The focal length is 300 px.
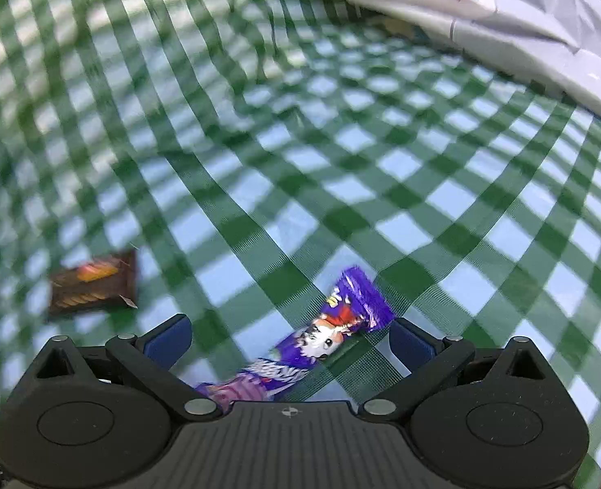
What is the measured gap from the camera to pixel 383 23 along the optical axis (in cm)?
48.3

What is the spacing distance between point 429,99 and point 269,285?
278 mm

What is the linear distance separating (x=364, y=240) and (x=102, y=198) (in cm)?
28.2

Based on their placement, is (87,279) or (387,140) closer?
(87,279)

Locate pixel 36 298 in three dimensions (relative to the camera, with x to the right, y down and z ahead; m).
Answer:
(-0.267, 0.055, 0.219)

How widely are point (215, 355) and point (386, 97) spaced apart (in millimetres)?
313

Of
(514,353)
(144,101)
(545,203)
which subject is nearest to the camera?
(514,353)

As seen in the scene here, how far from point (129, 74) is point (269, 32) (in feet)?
0.715

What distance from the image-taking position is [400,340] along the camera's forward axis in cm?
11.7

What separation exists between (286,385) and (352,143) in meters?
0.217

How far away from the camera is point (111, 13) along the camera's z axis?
0.281 m

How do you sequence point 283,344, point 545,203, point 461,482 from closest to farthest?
point 461,482, point 283,344, point 545,203

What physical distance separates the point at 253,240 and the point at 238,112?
19.8cm

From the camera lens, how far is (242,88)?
359mm

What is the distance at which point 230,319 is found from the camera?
0.182 meters

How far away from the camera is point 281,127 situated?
11.82 inches

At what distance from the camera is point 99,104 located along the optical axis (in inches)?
12.51

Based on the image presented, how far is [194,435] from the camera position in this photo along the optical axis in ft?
0.152

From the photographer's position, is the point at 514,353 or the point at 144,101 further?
the point at 144,101

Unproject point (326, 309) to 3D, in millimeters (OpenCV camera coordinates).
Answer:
(13, 32, 148)

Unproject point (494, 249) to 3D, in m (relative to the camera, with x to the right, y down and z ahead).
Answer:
(0.130, 0.003, 0.176)

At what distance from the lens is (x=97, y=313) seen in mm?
201

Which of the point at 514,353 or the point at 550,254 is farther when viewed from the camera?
the point at 550,254
